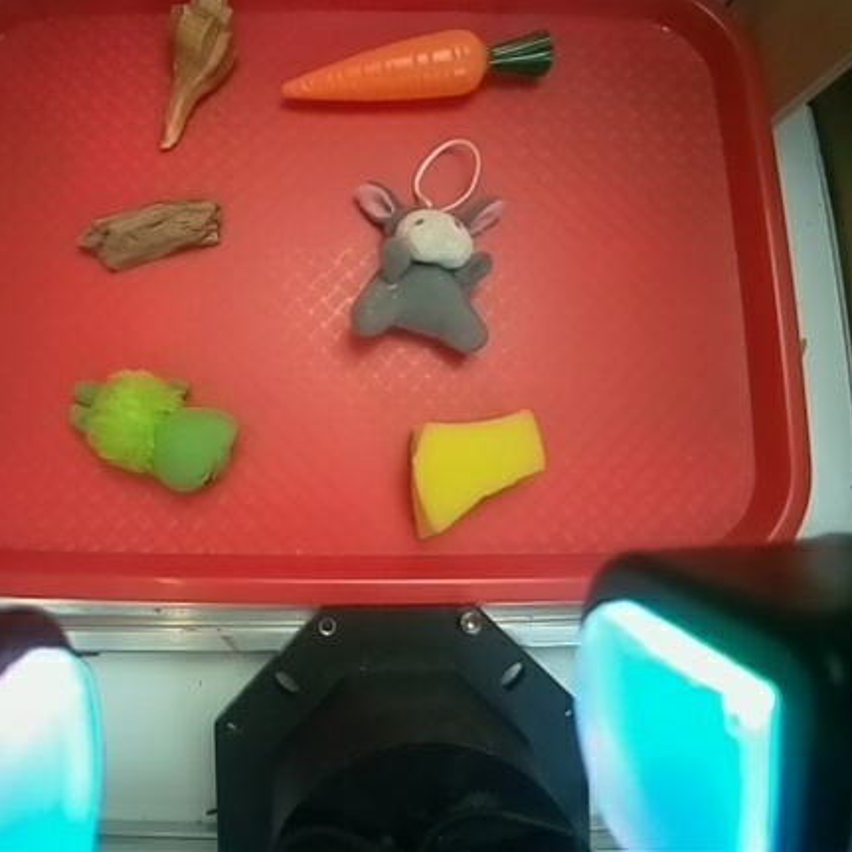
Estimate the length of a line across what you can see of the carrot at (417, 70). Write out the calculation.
Real size ≈ 12.7 cm
Edge pixels: (285, 97), (552, 43)
Apparent size = √((552 − 285)² + (97 − 43)²) = 272 px
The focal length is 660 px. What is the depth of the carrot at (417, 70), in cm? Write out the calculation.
Depth = focal length × real size / apparent size = 660 × 12.7 / 272 = 30.8 cm
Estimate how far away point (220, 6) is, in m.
0.30
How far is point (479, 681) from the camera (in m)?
0.26
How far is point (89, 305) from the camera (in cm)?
29.6
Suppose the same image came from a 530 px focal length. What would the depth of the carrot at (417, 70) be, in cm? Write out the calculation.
Depth = focal length × real size / apparent size = 530 × 12.7 / 272 = 24.7 cm
